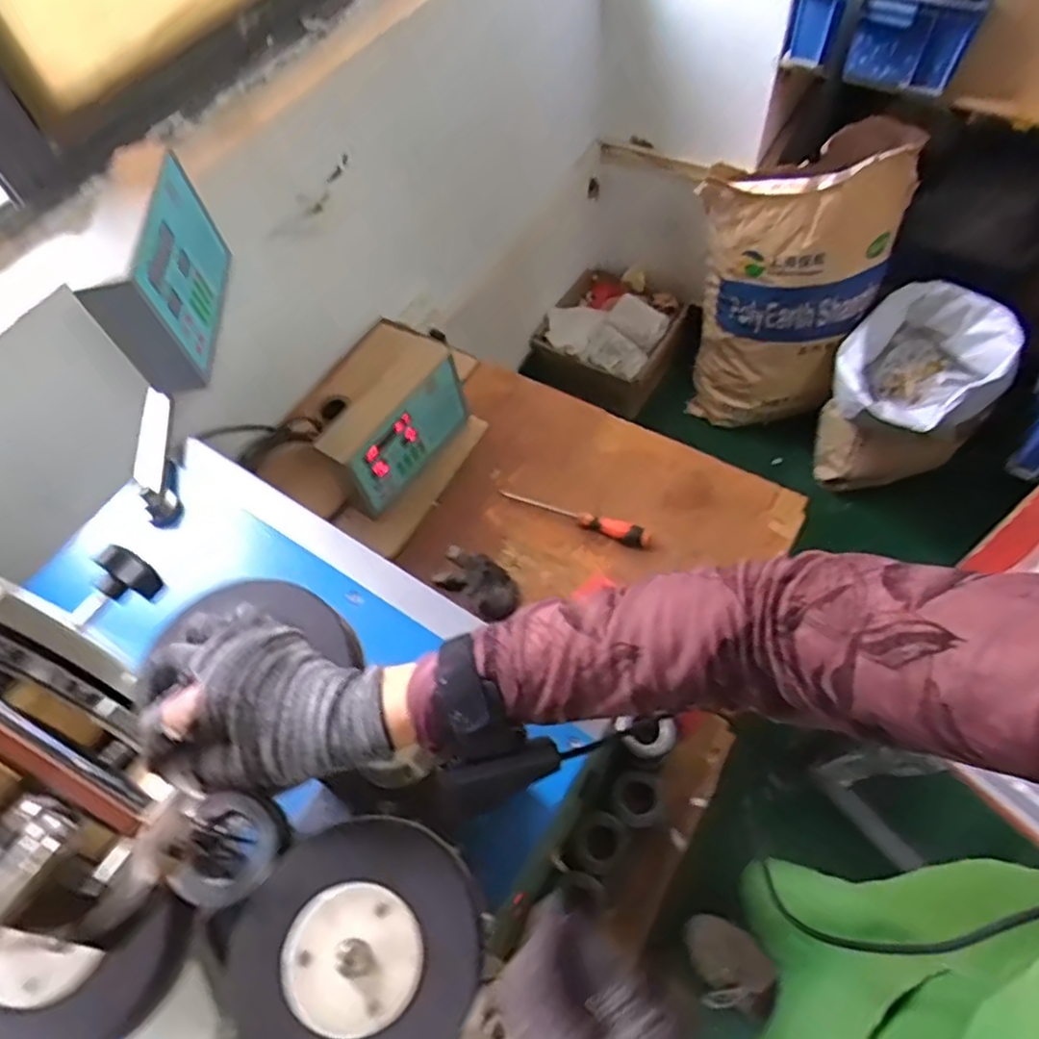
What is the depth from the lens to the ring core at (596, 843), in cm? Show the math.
Opposite edges: (614, 816), (581, 869)
Actual size parallel to the image plane ~ 6.7 cm
Size in pixels = sqrt((614 - 581)**2 + (869 - 816)**2) = 62 px
Focal length ~ 680 px
Distance from the camera = focal length * actual size / size in pixels = 680 * 6.7 / 62 = 73.5 cm
